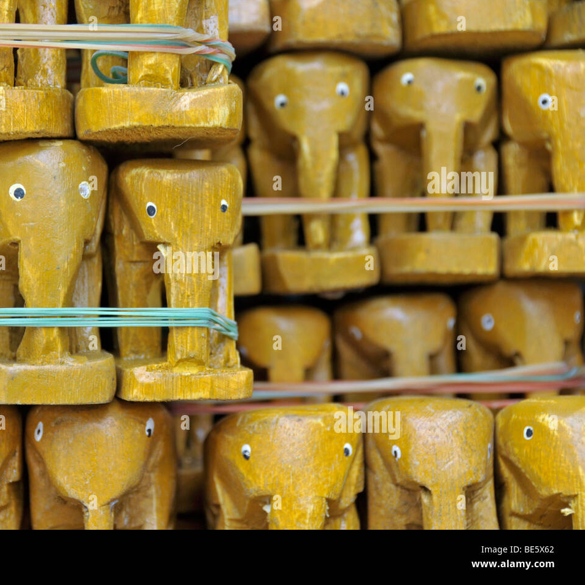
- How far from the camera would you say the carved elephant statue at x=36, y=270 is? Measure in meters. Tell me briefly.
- Estimated at 0.470 m.
